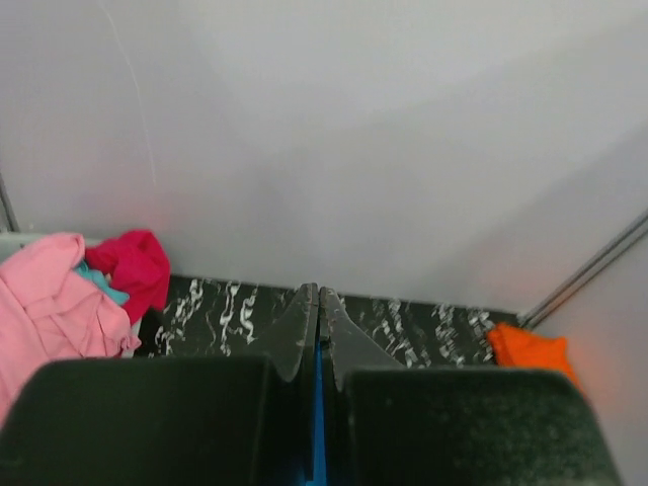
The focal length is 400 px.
(1) Ranking point (347, 193) and point (88, 347) by distance from the camera, which comes out farther?
Solution: point (347, 193)
(2) I want to know how far point (366, 233) is from the camera. Give it in millimetres. Number only.
Solution: 780
(3) Tell me the distance from the viewpoint to point (353, 51). Give it in millimetres. Number only.
Solution: 519
(4) Work out how far point (267, 157) is from the camera's viewpoint. Give it in millimetres. Number only.
Solution: 625
